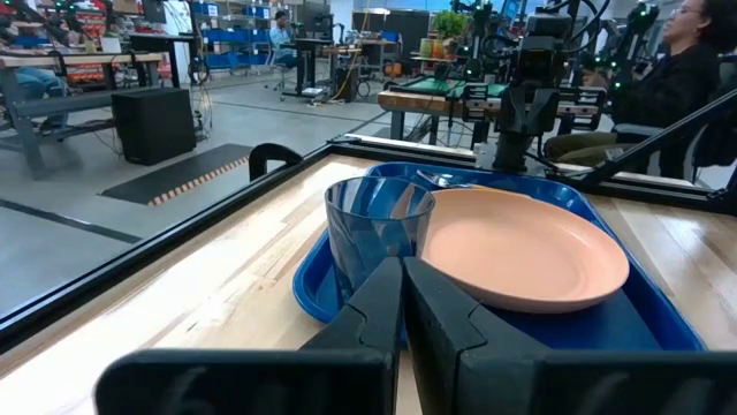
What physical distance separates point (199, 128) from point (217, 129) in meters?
0.166

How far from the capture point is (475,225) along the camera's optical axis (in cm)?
49.8

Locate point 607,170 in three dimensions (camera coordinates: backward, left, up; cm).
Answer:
(-64.9, -41.5, 7.1)

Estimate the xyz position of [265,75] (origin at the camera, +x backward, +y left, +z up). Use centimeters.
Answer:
(-592.4, 168.3, 215.0)

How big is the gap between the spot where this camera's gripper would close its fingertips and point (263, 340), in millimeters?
238

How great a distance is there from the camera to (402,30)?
4.646m

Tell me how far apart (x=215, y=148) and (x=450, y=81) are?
7.558 feet

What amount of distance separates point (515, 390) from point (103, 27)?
4.122 meters

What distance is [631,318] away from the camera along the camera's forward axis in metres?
0.351

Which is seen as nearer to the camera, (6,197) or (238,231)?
(238,231)

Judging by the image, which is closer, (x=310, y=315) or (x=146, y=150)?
(x=310, y=315)

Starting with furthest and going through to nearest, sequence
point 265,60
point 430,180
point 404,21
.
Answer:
point 265,60, point 404,21, point 430,180

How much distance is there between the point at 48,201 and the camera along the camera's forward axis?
2245 millimetres

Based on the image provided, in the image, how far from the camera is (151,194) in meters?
2.422

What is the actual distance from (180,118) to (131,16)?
111.2 centimetres

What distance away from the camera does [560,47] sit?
0.502 m

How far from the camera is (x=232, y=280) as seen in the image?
0.377 m

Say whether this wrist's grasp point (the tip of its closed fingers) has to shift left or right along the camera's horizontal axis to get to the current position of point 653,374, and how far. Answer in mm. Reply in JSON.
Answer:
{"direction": "right", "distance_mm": 17}

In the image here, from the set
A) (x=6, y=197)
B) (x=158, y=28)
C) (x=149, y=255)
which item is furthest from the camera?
(x=158, y=28)

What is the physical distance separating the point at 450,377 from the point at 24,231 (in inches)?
102.20

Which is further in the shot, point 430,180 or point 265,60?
point 265,60

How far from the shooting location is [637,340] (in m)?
0.325

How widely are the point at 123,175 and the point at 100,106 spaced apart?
0.657 m

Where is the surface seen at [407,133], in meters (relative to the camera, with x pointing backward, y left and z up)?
(-2.053, -0.198, 0.425)

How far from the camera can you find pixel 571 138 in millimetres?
1915

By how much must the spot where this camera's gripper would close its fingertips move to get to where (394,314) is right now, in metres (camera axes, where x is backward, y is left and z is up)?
(0.040, 0.006, 0.000)

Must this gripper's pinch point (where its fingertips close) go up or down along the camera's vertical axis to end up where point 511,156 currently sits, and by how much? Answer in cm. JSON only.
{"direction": "up", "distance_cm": 11.9}
